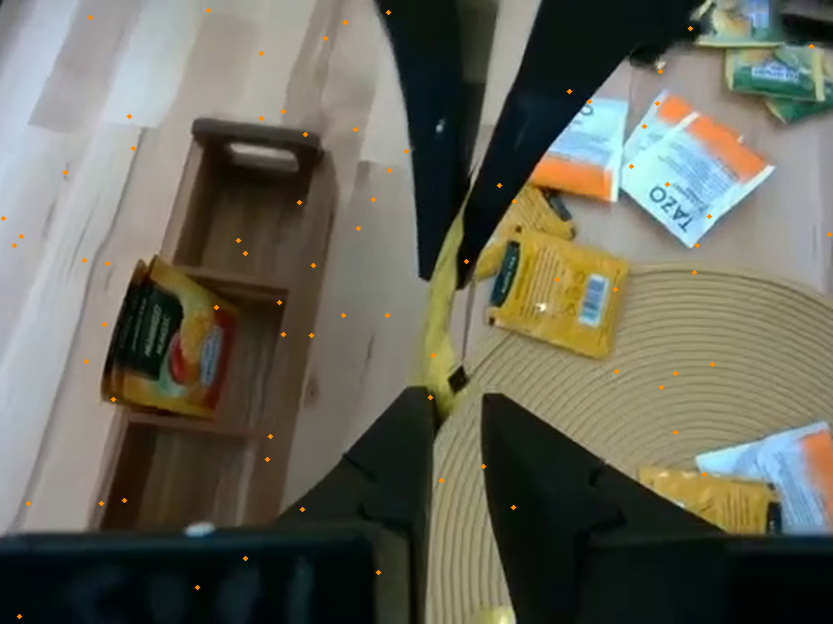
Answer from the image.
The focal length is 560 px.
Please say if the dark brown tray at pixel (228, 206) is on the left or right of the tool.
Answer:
It's left for the dark brown tray at pixel (228, 206).
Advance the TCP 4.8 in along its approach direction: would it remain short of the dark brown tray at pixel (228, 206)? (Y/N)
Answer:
Y
